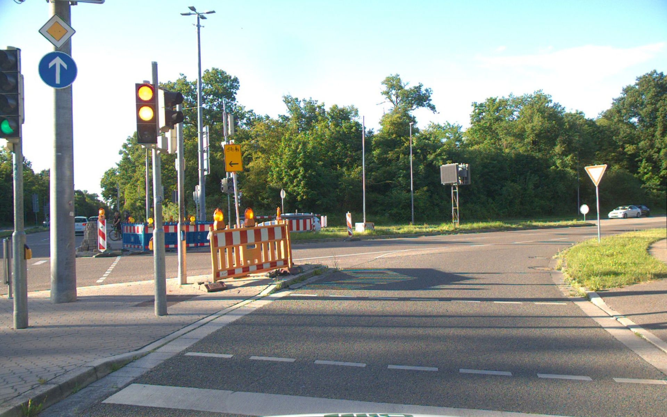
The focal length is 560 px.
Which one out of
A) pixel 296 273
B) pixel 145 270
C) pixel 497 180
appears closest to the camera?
pixel 296 273

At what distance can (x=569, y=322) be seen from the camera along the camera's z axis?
24.9 feet

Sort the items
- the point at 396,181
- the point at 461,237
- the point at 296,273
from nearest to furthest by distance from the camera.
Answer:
1. the point at 296,273
2. the point at 461,237
3. the point at 396,181

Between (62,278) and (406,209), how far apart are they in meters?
48.5

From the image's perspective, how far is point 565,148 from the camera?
77883 millimetres

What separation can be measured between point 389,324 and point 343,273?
18.1ft

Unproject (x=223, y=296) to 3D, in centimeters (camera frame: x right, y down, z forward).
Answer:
(-200, 151, 971)

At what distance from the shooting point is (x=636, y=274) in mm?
11262

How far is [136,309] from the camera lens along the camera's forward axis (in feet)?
28.4

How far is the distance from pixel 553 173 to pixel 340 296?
228 ft

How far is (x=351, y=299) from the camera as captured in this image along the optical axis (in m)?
9.43

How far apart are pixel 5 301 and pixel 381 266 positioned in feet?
27.5

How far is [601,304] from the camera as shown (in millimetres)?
8936

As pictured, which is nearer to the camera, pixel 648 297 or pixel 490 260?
pixel 648 297

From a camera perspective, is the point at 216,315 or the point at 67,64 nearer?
the point at 216,315

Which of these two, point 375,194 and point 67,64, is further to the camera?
point 375,194

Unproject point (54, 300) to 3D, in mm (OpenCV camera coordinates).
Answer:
(-5021, 1599, 9881)

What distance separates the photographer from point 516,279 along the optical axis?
1200 centimetres

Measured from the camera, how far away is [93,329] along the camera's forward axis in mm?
7119

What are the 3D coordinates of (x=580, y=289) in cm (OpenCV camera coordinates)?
(446, 149, 1038)

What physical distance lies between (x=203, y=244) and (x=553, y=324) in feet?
55.7

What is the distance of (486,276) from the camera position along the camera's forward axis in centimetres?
1250

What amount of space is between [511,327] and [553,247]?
48.1 ft
